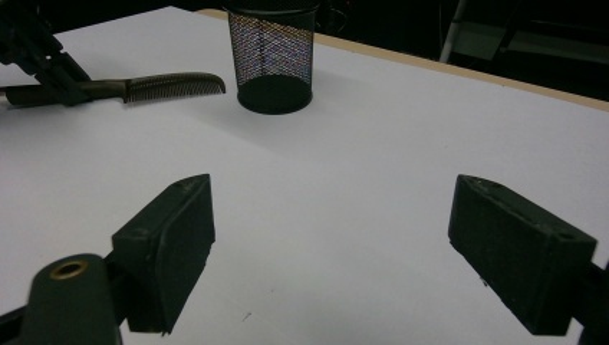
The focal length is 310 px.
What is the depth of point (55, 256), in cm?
19.2
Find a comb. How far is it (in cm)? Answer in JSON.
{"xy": [171, 85], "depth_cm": 35.1}
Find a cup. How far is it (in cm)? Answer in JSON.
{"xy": [272, 25], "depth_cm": 26.2}
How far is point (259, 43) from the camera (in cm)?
27.4
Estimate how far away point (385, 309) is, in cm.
17.3
